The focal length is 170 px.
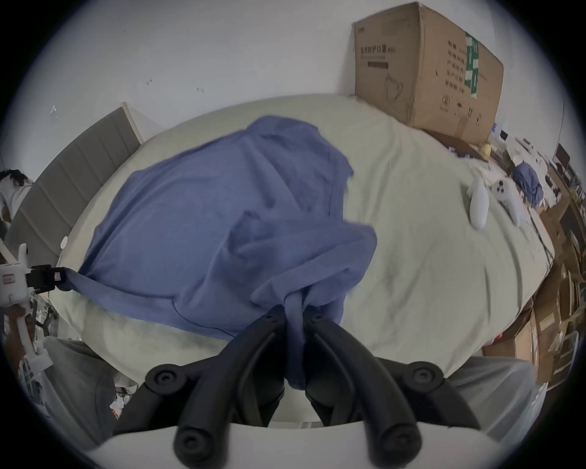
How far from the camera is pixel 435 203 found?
0.220 meters

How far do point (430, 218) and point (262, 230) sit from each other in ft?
0.792

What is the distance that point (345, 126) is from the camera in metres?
0.404

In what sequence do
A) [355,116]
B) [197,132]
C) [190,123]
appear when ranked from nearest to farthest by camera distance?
1. [355,116]
2. [197,132]
3. [190,123]

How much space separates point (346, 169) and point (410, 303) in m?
0.222

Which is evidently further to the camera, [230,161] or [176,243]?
[230,161]

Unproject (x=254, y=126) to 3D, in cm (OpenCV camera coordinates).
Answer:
(-9.7, -27.4, 38.1)

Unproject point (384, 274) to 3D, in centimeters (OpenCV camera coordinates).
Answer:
(9.9, 4.4, 16.9)

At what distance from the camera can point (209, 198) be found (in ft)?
0.833

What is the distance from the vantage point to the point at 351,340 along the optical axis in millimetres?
66

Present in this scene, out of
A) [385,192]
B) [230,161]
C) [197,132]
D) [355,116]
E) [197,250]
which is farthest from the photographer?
[197,132]

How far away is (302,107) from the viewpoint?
0.572 m

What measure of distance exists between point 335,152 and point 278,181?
13.0 cm

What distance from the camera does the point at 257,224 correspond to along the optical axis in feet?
0.685

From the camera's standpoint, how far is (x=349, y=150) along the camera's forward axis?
1.037ft

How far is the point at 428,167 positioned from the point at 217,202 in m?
0.415

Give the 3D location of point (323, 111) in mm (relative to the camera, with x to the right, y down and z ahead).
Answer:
(108, -440, 513)

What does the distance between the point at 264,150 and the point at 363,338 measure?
338 mm

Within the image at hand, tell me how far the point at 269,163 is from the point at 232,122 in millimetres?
444

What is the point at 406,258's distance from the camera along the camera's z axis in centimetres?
17.6

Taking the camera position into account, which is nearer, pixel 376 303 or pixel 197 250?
pixel 376 303

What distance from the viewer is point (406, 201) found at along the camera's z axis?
22.5cm

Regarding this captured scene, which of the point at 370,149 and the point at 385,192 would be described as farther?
the point at 370,149
